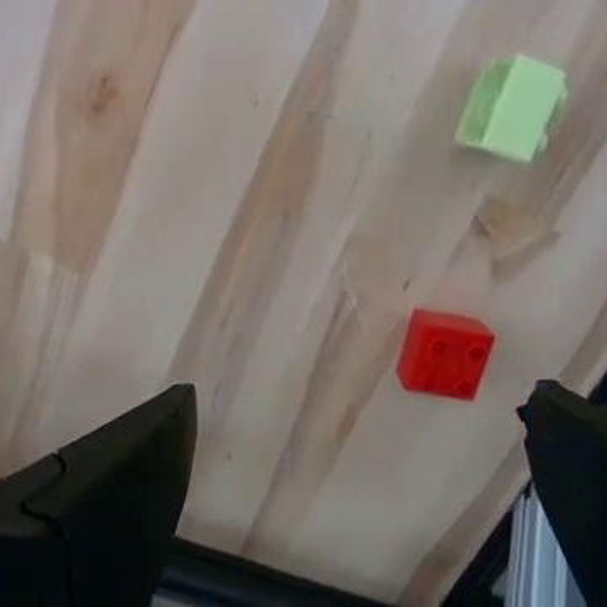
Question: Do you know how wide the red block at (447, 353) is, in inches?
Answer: 1.4 inches

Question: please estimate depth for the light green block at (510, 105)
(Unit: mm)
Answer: 185 millimeters

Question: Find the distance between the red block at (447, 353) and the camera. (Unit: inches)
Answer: 8.8 inches

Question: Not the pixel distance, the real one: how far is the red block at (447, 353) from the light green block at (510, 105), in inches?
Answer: 3.8 inches

